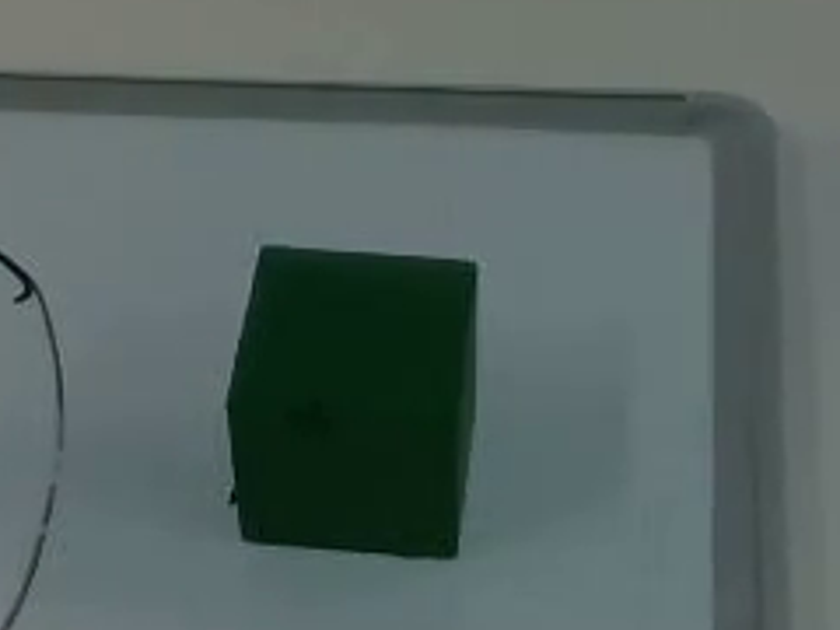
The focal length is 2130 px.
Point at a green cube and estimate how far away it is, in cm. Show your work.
Pixel: (351, 400)
Opposite edges: (341, 550), (362, 253)
Span in the image = √((362 − 341)² + (550 − 253)²) = 298 px
Actual span ≈ 6.7 cm
Depth = focal length × actual span ÷ span in the image = 2130 × 6.7 ÷ 298 = 47.9 cm
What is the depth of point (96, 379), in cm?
52.8
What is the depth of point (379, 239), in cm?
55.8
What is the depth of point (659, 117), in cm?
58.7
